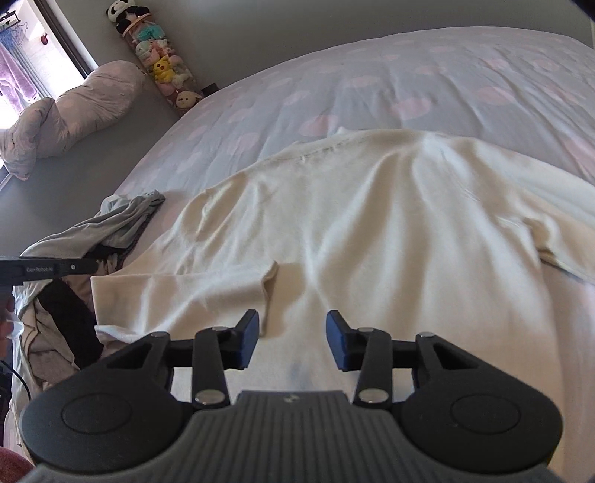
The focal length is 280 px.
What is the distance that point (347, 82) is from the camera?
497mm

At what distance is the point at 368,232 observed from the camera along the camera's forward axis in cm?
24.6

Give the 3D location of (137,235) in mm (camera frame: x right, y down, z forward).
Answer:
(-280, -27, 434)

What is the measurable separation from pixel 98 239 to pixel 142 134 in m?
1.594

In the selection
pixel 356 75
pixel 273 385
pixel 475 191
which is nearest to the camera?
pixel 273 385

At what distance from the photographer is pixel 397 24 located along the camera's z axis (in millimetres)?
1149

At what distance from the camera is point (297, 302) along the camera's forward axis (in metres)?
0.231

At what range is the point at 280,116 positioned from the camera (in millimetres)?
499

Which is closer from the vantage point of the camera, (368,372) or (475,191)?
(368,372)

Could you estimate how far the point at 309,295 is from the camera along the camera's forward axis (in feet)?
0.758

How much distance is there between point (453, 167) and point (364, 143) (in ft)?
0.404

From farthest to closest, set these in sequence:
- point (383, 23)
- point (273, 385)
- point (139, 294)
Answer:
point (383, 23), point (139, 294), point (273, 385)

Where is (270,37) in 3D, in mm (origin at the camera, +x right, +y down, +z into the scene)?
(-165, -1374, 1395)

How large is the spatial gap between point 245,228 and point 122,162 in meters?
1.622

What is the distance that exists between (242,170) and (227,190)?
0.041 metres

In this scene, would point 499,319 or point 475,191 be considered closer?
point 499,319

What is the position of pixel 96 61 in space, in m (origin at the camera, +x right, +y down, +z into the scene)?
(-1.322, -1.250, 1.142)

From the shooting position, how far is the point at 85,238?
0.372 meters

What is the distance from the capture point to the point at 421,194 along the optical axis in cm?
24.9

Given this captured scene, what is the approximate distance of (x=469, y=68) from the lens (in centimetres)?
37.9

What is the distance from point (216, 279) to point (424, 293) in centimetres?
20.3

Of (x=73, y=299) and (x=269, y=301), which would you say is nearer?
(x=269, y=301)

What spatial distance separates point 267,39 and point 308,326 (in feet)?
6.153
